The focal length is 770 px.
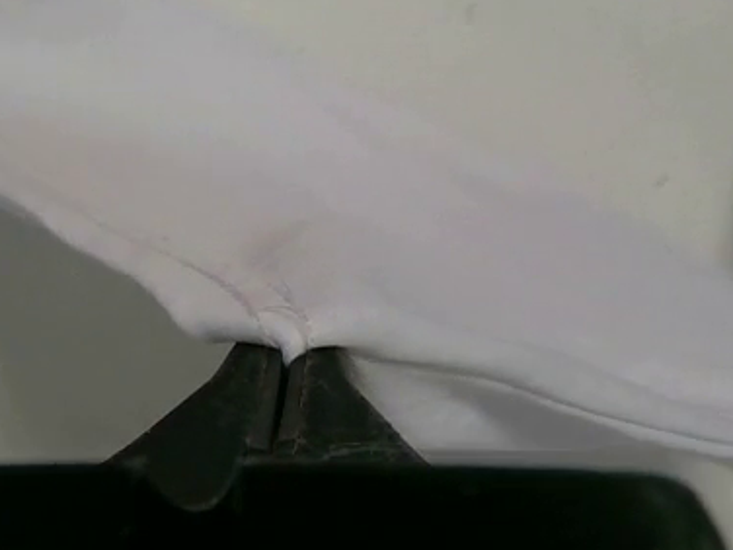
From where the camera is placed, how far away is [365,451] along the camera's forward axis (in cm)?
8.4

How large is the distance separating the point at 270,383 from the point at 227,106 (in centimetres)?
35.8

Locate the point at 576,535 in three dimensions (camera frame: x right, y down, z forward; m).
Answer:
(0.009, 0.011, 0.033)

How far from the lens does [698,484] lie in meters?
0.59

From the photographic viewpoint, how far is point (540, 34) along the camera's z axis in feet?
1.88

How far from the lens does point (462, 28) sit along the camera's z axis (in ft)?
1.77

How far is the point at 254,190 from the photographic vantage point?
428 mm

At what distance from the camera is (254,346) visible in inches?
4.89

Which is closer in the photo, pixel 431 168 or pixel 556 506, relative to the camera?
pixel 556 506

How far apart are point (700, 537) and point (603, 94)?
0.60 metres

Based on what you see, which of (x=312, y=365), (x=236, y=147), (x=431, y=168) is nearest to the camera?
(x=312, y=365)

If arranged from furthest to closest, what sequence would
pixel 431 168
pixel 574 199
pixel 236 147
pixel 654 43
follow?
pixel 654 43 → pixel 574 199 → pixel 431 168 → pixel 236 147

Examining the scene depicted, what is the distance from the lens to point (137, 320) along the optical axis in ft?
1.38

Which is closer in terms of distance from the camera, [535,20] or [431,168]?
[431,168]

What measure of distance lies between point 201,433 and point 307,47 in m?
0.43

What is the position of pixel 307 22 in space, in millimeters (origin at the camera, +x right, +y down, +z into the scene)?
(-39, -162, 486)

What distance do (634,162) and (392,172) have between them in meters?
0.23

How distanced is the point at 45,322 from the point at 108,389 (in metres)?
0.05

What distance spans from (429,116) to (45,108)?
0.812 ft

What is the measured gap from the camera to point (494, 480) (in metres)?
0.04

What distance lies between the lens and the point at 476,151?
0.52m

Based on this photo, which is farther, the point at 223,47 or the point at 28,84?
the point at 223,47

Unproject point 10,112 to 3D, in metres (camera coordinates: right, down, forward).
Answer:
(-0.188, -0.086, 0.389)
